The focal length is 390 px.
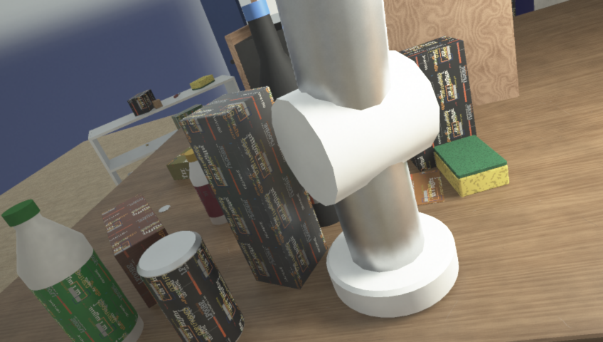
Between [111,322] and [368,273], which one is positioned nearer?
[368,273]

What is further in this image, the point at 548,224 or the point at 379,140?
the point at 548,224

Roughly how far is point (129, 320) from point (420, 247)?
344mm

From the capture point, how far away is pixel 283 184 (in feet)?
1.40

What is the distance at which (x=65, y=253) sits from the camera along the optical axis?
401 millimetres

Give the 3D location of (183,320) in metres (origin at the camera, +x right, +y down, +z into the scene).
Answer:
(-0.114, 0.144, 0.375)

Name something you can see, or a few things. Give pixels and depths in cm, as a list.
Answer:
- can (190, 289): 36.4 cm
- bottle (70, 279): 40.5 cm
- sponge (471, 165): 49.9 cm
- box (257, 187): 39.2 cm

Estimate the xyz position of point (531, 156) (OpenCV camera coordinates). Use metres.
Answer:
(0.317, -0.020, 0.535)

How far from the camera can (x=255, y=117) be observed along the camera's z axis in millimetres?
391

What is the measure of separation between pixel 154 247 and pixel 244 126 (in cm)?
15.2

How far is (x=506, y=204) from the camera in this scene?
0.47 m

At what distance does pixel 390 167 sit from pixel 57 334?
0.50m

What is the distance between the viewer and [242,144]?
0.38 meters

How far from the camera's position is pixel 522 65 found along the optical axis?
0.84 m

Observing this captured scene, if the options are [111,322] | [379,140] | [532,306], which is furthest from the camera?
[111,322]

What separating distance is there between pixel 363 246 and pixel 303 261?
0.338ft

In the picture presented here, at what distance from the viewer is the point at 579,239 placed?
1.263 feet

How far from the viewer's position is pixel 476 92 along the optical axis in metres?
0.73
